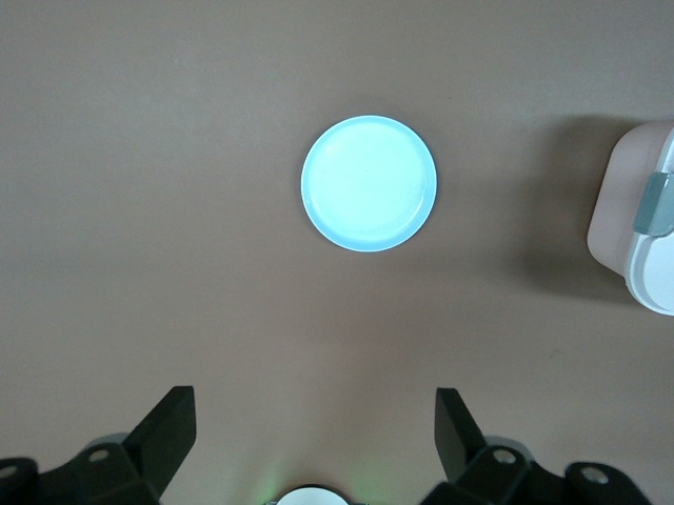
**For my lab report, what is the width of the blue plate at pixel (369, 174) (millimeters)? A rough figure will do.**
185 mm.

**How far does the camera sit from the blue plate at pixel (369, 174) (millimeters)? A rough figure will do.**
566 mm.

